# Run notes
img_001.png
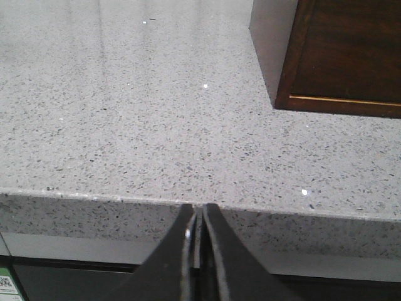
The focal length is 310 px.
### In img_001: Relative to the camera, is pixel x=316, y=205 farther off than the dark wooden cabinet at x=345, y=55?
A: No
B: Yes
A

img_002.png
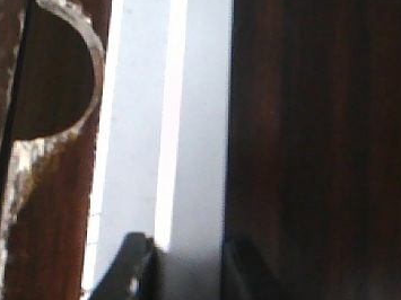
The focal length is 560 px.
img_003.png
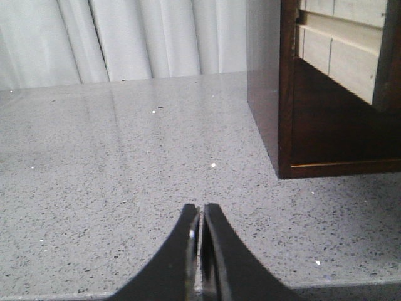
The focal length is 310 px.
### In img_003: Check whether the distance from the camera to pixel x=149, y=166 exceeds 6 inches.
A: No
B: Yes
B

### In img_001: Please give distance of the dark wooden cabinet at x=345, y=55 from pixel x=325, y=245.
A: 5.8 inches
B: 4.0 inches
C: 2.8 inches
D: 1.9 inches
A

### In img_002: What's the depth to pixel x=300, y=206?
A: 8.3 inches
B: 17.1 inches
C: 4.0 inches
A

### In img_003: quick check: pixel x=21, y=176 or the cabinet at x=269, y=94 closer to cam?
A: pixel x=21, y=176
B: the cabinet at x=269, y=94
B

